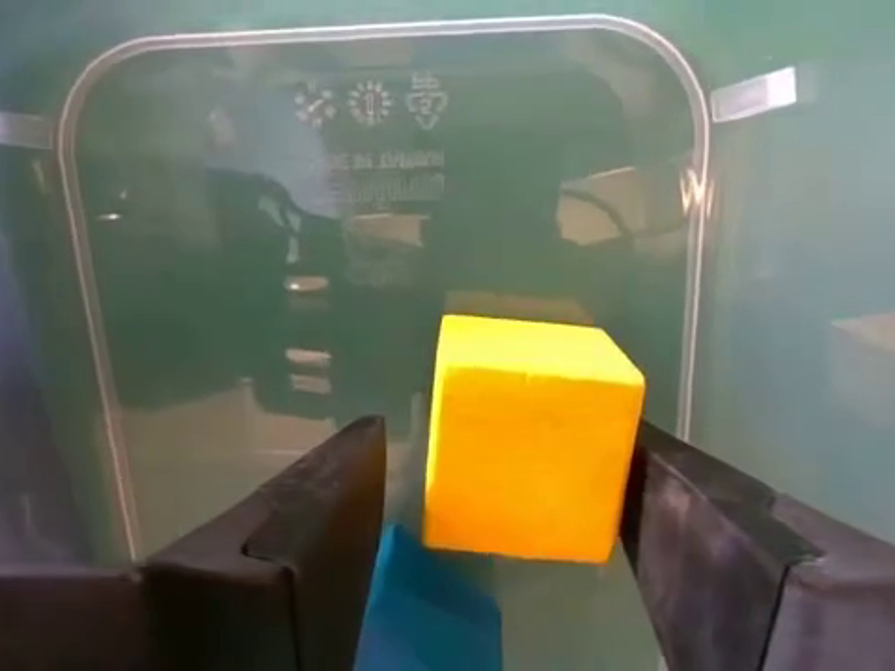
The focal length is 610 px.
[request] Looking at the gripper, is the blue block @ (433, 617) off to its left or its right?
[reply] Left
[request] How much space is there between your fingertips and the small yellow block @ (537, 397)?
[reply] Approximately 0.024 m
